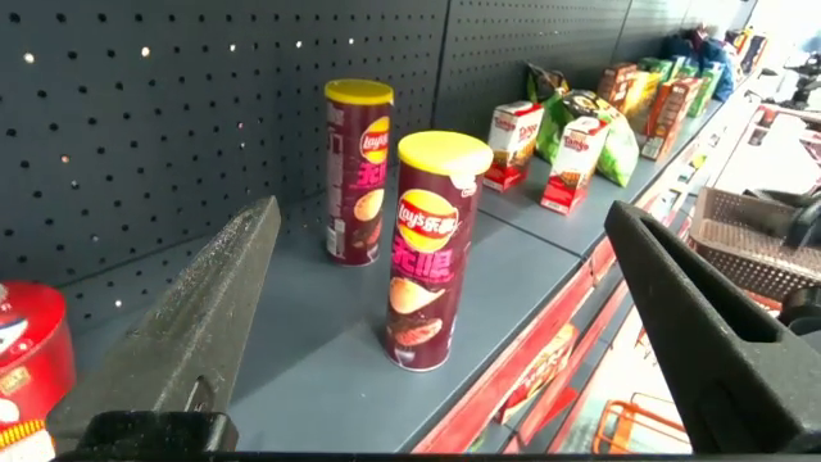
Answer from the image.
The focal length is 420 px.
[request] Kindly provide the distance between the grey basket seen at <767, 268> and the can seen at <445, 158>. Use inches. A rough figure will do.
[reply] 31
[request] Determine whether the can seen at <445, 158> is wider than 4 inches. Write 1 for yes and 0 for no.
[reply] 0
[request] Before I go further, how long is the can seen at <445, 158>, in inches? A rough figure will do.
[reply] 9
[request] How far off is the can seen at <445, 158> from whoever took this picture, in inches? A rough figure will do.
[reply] 13
